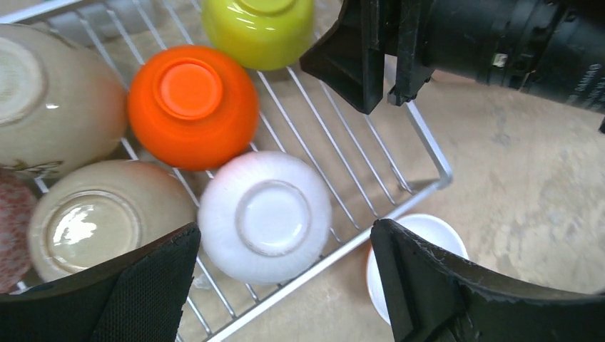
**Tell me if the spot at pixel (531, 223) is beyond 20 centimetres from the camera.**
yes

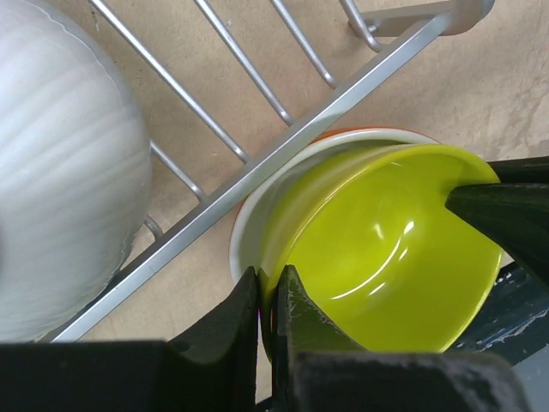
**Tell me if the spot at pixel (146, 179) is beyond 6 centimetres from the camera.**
yes

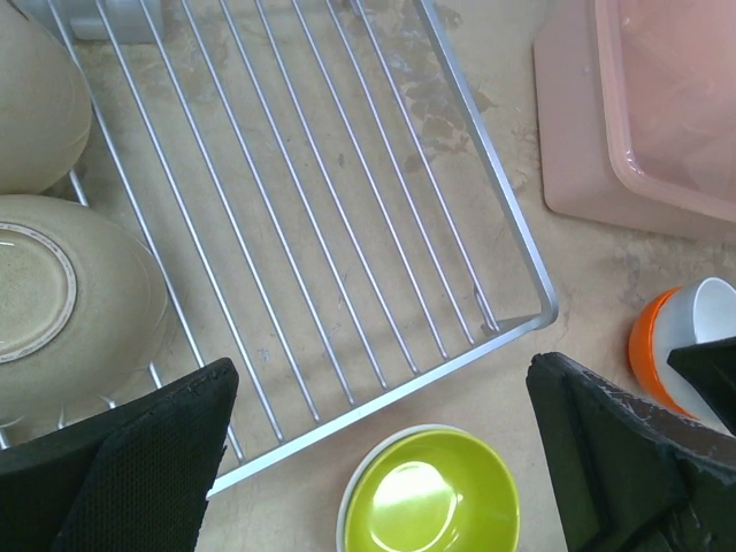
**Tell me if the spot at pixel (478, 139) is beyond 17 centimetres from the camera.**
yes

